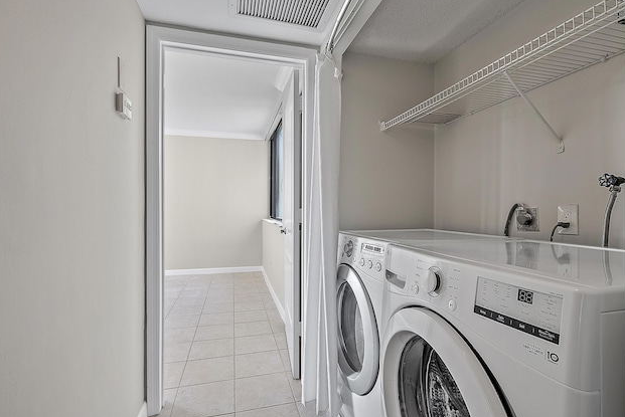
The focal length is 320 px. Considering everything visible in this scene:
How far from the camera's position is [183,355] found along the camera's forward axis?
235 cm

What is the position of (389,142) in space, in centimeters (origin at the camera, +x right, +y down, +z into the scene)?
(48, -41, 197)

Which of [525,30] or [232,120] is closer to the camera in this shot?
[525,30]

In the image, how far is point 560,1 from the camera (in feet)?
4.12

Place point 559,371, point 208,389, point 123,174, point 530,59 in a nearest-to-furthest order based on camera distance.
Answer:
1. point 559,371
2. point 530,59
3. point 123,174
4. point 208,389

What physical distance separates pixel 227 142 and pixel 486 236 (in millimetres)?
4468

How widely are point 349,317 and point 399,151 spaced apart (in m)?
1.07

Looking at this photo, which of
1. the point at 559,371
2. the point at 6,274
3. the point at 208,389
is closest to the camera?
the point at 559,371

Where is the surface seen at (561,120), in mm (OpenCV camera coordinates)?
(1004, -357, 1275)

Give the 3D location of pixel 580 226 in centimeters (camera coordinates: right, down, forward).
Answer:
(102, 7, 120)

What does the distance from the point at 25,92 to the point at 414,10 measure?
1557 mm

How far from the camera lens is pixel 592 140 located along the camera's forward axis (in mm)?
1157

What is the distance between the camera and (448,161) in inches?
76.2

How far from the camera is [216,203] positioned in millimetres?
5137

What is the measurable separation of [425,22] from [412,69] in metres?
0.42

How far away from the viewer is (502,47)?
5.05 feet

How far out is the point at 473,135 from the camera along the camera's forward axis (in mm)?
1738

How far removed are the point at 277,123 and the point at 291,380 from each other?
3.10m

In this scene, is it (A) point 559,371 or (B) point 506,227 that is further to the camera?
(B) point 506,227

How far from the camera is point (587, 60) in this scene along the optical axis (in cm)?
114

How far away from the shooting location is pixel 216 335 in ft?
8.91

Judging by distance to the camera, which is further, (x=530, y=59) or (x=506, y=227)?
(x=506, y=227)

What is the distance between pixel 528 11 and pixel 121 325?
2218 mm
